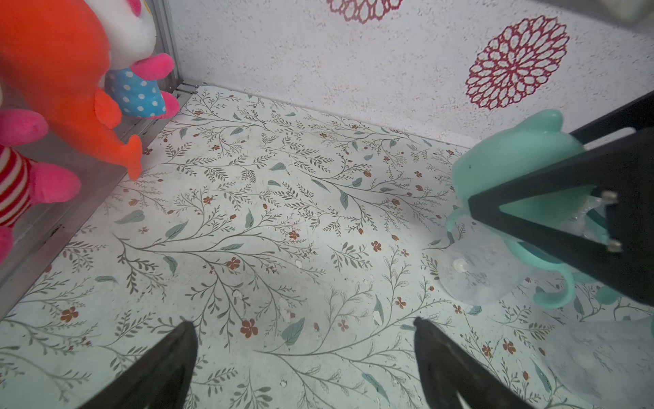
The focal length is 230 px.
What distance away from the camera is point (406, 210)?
39.9cm

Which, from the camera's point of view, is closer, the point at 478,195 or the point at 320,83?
the point at 478,195

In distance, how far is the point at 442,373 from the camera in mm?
76

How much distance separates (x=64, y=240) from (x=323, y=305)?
0.319 metres

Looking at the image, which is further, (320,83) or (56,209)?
(320,83)

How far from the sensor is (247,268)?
0.291m

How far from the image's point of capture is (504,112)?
532mm

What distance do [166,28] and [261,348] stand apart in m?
0.593

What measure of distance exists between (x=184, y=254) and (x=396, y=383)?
0.923 ft

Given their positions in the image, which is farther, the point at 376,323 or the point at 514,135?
the point at 376,323

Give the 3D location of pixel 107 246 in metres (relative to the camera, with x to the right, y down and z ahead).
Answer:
(-0.247, 0.051, 0.277)

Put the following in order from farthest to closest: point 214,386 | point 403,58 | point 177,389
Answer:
point 403,58 > point 214,386 > point 177,389

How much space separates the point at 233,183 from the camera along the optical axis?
0.368 meters

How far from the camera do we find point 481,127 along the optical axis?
22.12 inches

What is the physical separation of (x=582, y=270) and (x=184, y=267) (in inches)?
13.11

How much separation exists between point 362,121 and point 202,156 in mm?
386

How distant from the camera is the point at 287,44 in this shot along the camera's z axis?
0.482 metres

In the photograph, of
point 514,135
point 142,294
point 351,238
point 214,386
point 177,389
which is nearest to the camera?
point 177,389

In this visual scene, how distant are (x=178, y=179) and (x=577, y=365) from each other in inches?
23.29

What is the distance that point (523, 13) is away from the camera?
40.4 cm

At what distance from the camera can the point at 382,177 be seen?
438 millimetres

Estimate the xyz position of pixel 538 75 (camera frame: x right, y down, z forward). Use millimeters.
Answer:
(470, -244, 471)

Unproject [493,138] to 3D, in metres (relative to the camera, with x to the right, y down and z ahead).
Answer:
(0.122, -0.040, 0.153)
